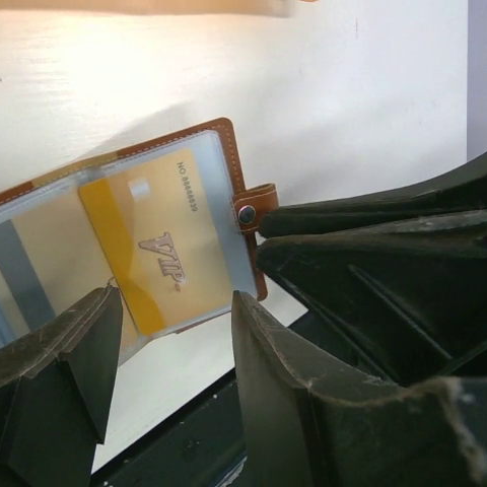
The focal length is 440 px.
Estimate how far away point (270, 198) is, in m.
0.219
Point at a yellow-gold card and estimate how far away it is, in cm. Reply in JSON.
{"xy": [145, 202], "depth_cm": 20.6}
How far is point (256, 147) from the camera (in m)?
0.289
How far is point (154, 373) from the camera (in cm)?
24.9
